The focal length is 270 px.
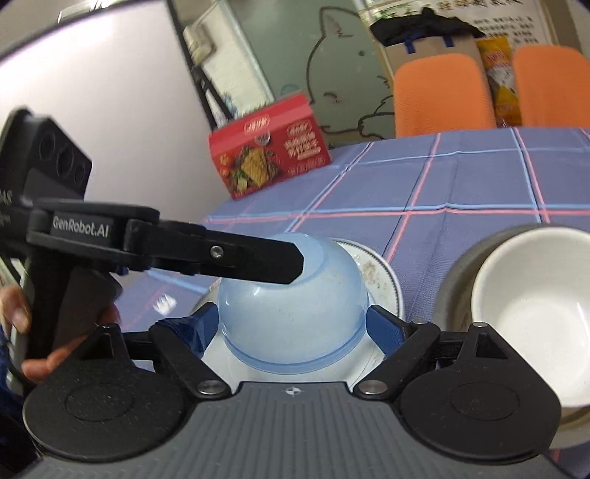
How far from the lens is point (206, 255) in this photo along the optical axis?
0.099 meters

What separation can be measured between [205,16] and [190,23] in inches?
5.84

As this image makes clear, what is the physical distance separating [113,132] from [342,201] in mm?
579

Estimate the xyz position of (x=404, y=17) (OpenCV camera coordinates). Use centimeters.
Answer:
(48.1, -98.2, 83.3)

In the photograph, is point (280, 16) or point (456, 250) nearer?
point (456, 250)

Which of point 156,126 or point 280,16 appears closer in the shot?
point 156,126

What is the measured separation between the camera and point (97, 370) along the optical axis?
0.051 meters

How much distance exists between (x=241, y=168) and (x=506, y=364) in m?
0.557

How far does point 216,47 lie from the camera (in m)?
1.619

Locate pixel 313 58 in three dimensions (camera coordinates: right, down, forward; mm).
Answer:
(108, -1077, 1361)

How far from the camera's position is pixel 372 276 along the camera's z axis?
0.187 metres

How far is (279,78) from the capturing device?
1.572m

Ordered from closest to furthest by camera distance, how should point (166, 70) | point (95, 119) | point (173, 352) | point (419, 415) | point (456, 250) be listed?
point (419, 415) < point (173, 352) < point (456, 250) < point (95, 119) < point (166, 70)

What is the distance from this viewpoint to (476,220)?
22.8cm

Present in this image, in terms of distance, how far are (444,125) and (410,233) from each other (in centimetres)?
71.5

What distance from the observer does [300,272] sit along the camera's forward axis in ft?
0.390

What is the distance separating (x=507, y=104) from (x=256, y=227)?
3.817ft

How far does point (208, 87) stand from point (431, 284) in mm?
740

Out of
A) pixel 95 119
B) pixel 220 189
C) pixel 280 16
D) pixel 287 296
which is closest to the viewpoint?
pixel 287 296

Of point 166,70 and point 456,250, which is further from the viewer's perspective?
point 166,70

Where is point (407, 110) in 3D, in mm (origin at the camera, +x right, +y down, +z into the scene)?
(388, -452, 817)

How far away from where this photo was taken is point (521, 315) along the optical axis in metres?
0.129

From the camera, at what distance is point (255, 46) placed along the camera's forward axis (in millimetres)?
1478
